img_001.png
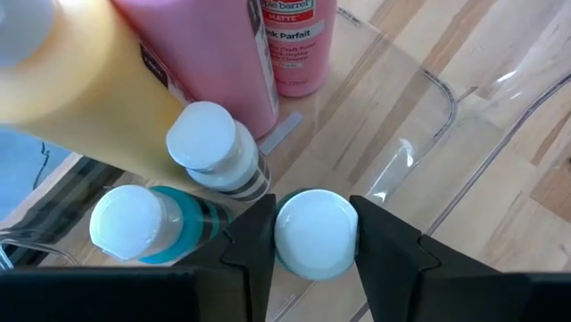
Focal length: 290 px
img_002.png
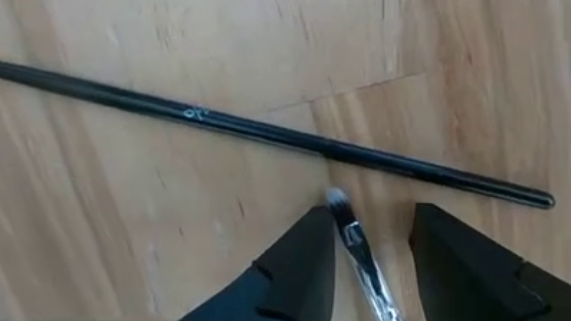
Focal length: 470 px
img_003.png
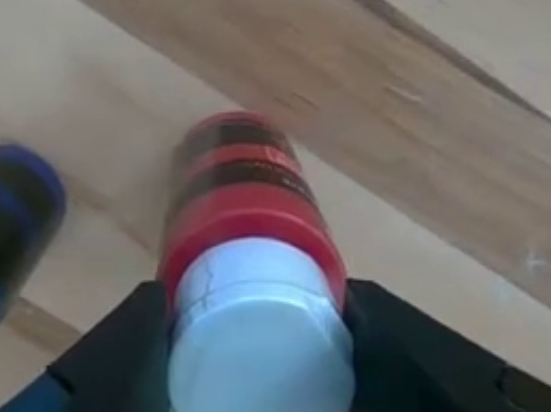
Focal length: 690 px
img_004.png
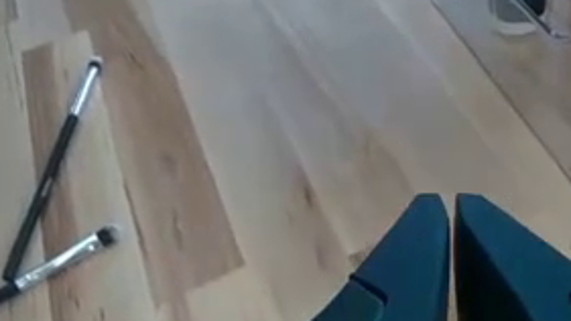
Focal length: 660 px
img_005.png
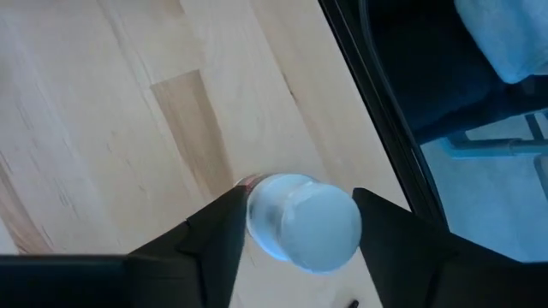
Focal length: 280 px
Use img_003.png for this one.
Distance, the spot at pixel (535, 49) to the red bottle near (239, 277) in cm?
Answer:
Roughly 13.0 cm.
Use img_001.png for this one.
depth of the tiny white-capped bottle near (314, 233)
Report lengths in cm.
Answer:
It's roughly 8.9 cm from the lens.
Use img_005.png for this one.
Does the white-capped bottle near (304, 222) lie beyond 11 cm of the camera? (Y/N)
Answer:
N
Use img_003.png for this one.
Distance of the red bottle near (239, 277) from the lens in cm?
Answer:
Somewhere near 9.4 cm.
